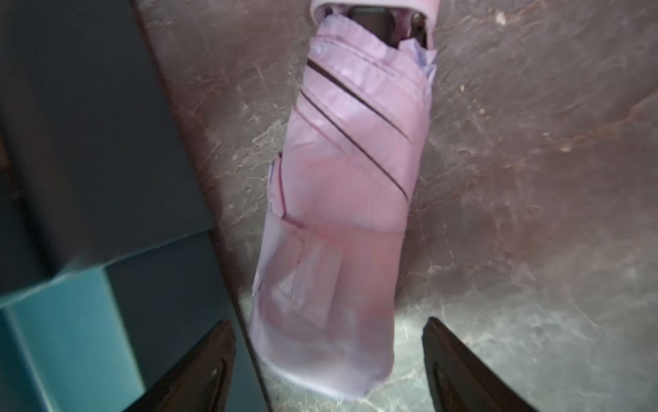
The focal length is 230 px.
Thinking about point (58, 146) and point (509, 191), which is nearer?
point (58, 146)

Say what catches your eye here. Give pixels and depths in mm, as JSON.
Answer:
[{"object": "umbrella", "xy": [341, 199], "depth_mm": 93}, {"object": "table", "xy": [533, 179], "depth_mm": 111}]

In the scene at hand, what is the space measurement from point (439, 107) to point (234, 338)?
0.455 feet

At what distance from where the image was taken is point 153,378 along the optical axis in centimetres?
8.4

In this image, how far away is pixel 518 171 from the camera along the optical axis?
0.367ft

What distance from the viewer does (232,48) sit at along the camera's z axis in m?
0.131

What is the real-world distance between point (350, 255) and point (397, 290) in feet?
0.174

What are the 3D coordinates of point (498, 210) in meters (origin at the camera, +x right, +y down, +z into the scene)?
(0.087, 0.004, 0.115)

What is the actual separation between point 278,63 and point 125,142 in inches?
3.21

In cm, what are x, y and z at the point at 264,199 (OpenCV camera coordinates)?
(-3.6, -0.1, 13.6)

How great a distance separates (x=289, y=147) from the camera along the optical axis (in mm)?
103

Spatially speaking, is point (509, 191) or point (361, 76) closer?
point (361, 76)

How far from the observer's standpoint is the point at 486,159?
0.114 meters

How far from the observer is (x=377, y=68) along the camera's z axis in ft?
0.296

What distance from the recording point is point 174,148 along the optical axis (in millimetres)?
124

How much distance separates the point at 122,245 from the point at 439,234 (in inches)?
5.46

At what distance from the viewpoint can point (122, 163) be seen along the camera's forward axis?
9.2 cm
